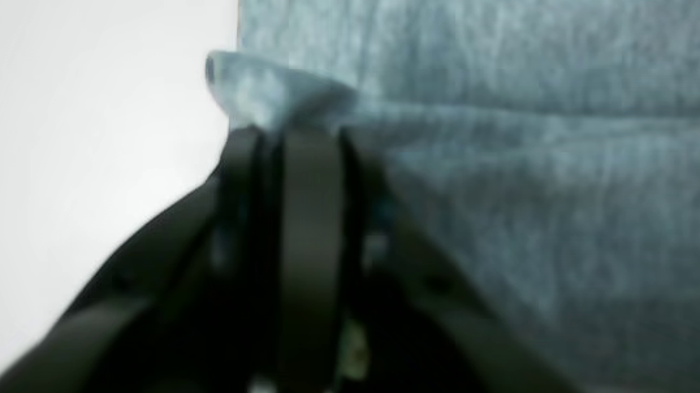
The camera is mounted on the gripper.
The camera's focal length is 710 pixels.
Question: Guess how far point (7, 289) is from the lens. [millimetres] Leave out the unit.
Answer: 190

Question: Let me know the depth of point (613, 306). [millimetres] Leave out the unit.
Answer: 146

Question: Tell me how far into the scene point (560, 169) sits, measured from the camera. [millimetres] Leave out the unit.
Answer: 145

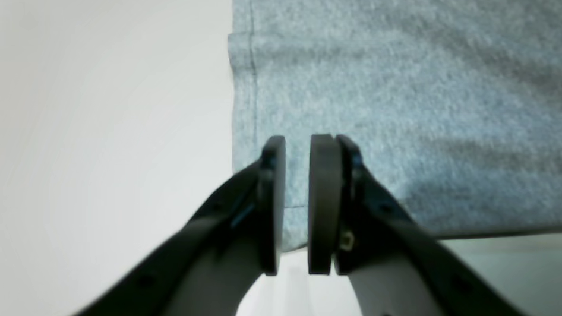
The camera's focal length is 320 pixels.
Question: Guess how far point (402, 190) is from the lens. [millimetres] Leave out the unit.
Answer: 169

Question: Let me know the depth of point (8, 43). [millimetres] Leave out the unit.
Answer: 313

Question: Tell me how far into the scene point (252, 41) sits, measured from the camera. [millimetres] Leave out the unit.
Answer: 235

